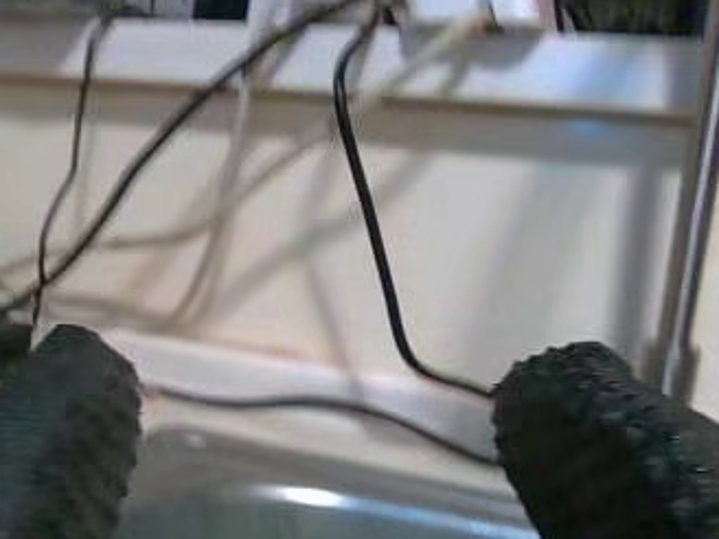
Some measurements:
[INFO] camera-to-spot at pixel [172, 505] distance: 0.410 m
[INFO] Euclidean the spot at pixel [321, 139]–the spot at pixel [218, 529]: 0.238 m
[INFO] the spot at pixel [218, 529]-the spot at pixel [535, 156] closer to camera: the spot at pixel [218, 529]
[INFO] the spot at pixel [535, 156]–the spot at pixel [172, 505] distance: 0.270 m
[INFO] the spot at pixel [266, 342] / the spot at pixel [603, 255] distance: 0.209 m
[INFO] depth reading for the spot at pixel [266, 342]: 0.558 m
